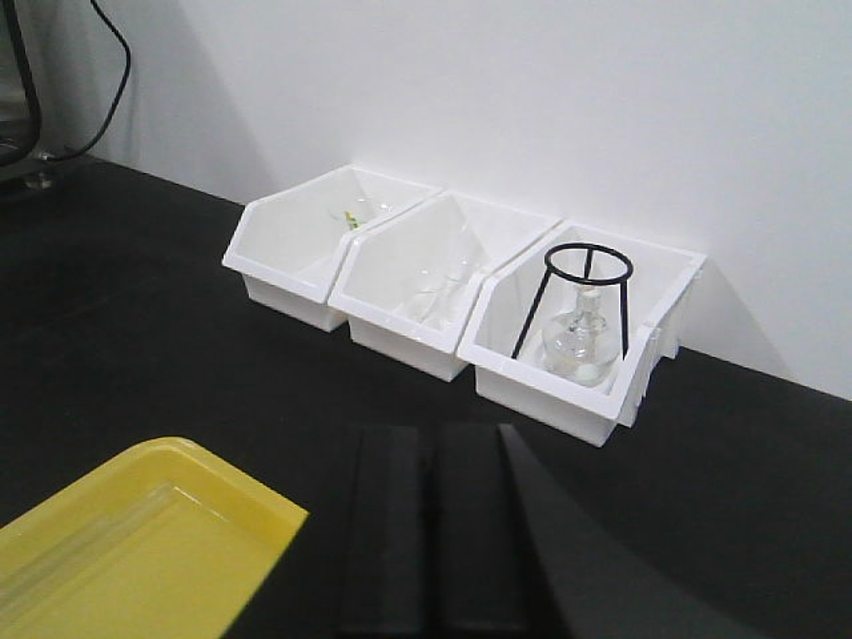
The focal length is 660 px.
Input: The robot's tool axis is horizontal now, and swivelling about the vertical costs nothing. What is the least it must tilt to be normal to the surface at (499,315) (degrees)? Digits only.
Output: 8
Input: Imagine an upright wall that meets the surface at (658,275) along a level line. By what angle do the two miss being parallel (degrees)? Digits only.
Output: 23
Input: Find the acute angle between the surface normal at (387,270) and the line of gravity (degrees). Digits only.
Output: 84
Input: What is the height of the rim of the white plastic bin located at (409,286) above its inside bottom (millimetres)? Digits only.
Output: 101
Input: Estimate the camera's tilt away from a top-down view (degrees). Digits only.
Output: 58
